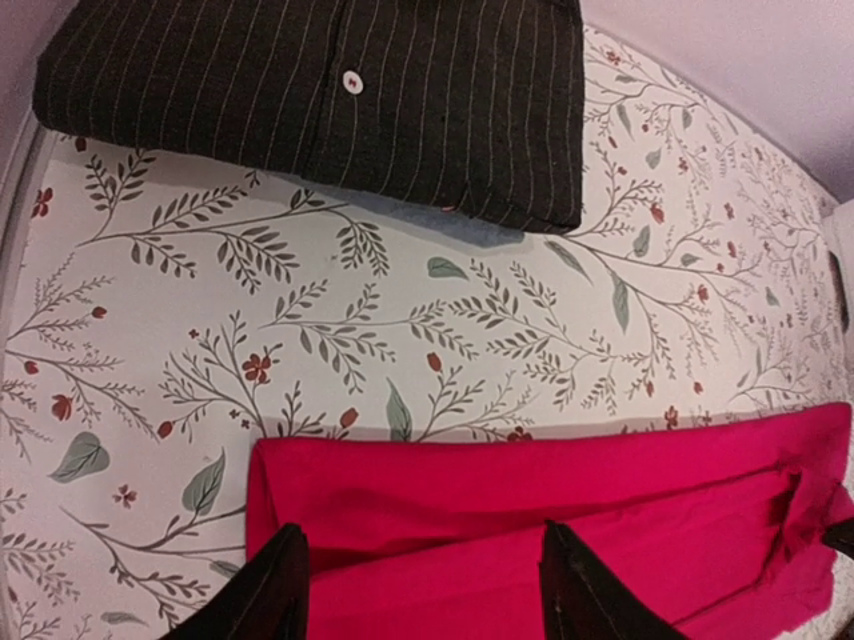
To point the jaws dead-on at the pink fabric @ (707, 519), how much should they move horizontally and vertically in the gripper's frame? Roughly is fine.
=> Move the gripper 212 mm to the right and 168 mm down.
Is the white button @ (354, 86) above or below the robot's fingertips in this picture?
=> The white button @ (354, 86) appears above the robot's fingertips in the picture.
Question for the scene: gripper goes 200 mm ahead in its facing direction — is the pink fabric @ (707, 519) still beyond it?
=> no
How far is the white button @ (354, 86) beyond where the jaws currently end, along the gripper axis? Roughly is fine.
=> 143 mm in the pointing direction.
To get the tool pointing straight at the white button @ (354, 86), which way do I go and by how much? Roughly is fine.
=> Jog 31 mm to the left and 99 mm up.
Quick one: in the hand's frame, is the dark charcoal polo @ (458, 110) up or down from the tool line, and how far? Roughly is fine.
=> That's 88 mm up, gripper frame.
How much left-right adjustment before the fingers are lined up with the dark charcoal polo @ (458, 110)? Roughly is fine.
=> Probably 16 mm to the right.
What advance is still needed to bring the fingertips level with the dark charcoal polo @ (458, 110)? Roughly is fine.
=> The dark charcoal polo @ (458, 110) is 161 mm ahead.
